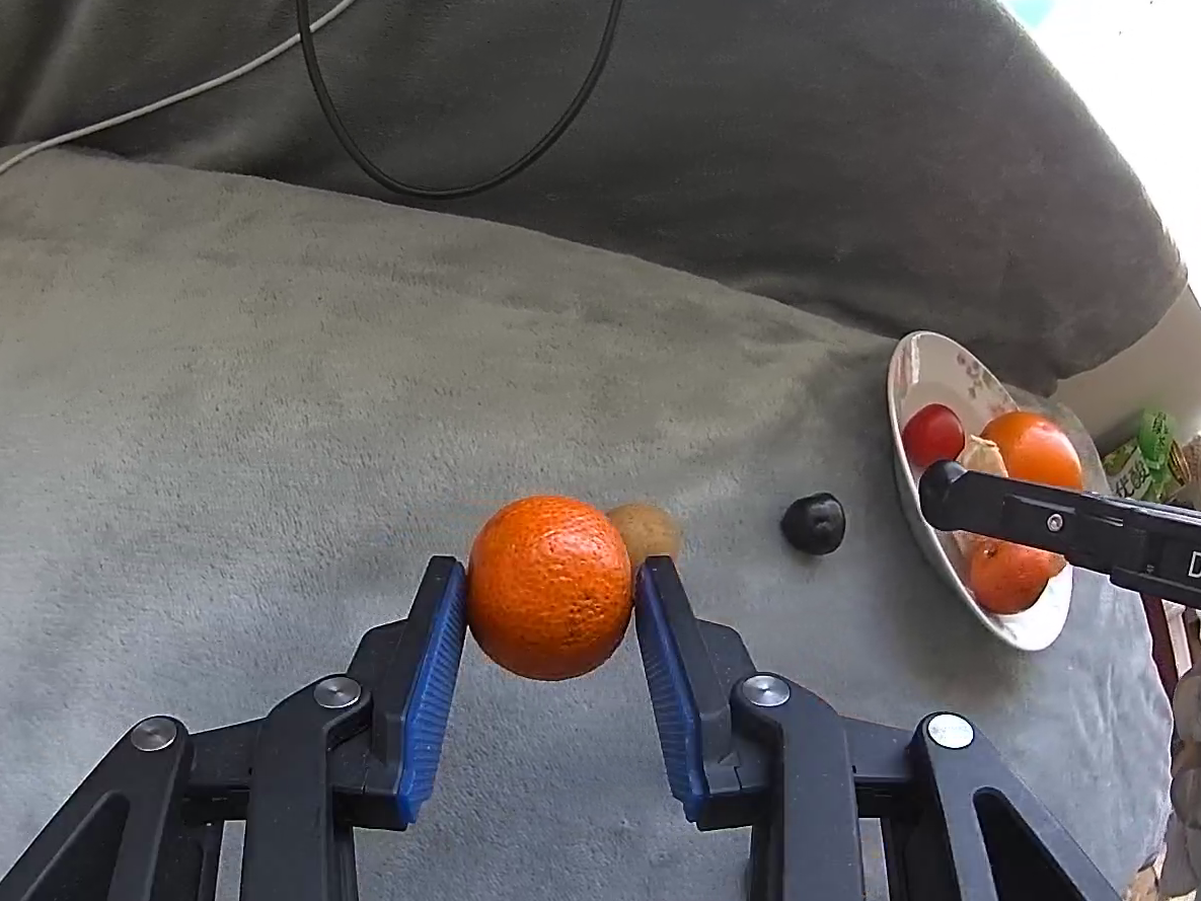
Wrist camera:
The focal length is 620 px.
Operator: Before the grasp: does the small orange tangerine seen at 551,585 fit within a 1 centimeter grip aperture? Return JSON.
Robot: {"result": false}
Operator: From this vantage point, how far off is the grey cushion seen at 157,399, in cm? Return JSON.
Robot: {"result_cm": 15.8}
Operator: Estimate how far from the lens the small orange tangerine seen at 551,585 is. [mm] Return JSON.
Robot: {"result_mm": 101}
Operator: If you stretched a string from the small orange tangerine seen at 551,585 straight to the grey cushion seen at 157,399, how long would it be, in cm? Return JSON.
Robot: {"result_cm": 13.4}
